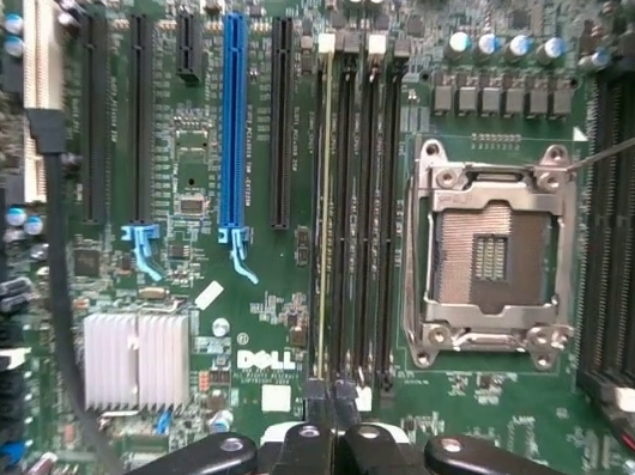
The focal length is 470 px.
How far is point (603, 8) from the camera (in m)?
0.207
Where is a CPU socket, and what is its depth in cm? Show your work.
Location: (490, 227)
Opposite edges: (485, 351), (492, 165)
Apparent size = √((492 - 485)² + (351 - 165)²) = 186 px
Actual size ≈ 8.3 cm
Distance from the camera = focal length · actual size / apparent size = 470 · 8.3 / 186 = 21.0 cm
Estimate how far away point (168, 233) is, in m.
0.213
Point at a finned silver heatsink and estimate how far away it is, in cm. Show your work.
Location: (137, 353)
Opposite edges: (84, 361), (187, 361)
Apparent size = 187 - 84 = 103 px
Actual size ≈ 4.5 cm
Distance from the camera = focal length · actual size / apparent size = 470 · 4.5 / 103 = 20.5 cm
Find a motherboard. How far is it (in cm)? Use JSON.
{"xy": [328, 141], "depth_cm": 20.6}
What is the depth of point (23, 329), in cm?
21.6
